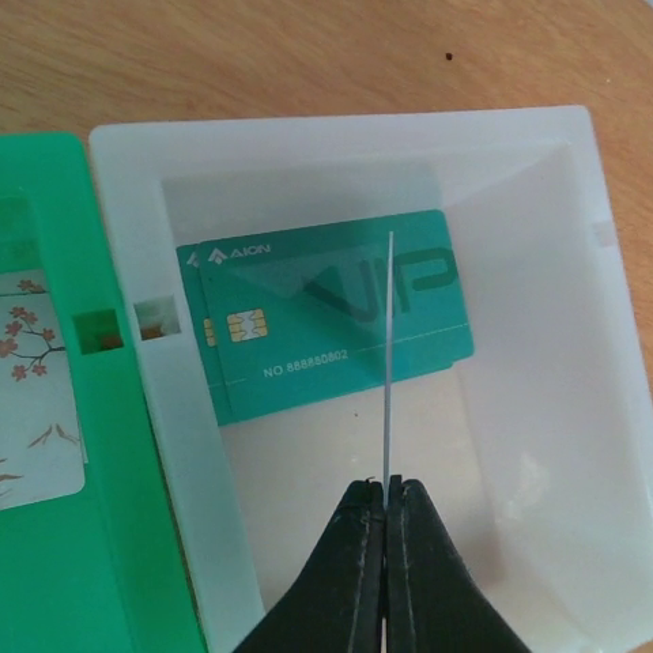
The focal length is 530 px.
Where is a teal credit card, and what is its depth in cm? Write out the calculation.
Pixel: (297, 295)
Edges: (214, 333), (459, 281)
Apparent size = sqrt((459 - 214)^2 + (333 - 281)^2) = 250 px
True size: about 8.5 cm
Depth = focal length * true size / apparent size = 530 * 8.5 / 250 = 18.0 cm
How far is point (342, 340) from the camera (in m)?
0.171
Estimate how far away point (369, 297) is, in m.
0.176
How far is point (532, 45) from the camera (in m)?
0.237
